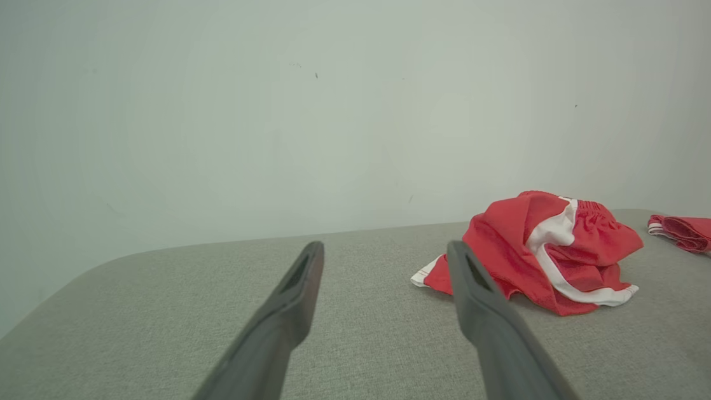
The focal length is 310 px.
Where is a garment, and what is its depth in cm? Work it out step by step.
Location: (540, 254)
Endpoints: (464, 235), (618, 267)
Span in the image = sqrt((618 - 464)^2 + (267 - 235)^2) = 157 px
True span ≈ 15.6 cm
Distance from the camera = focal length * true span / span in the image = 310 * 15.6 / 157 = 30.8 cm
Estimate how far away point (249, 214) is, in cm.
61.3
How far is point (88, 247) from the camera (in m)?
0.579
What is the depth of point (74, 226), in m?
0.562
